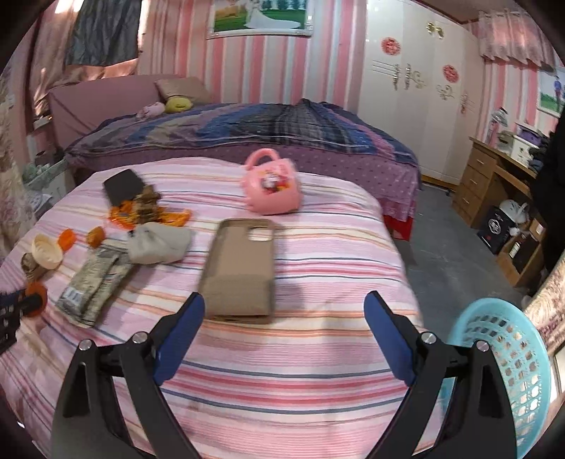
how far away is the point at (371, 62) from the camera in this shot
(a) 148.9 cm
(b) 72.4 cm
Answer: a
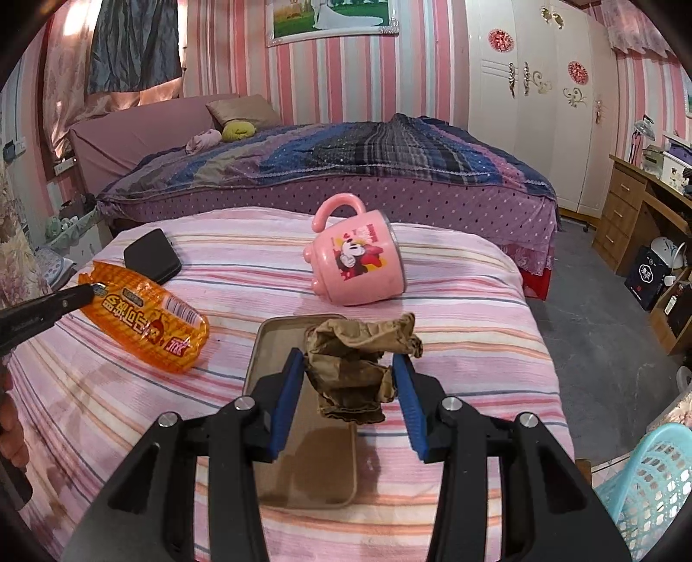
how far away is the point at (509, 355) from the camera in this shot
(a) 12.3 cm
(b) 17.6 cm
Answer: b
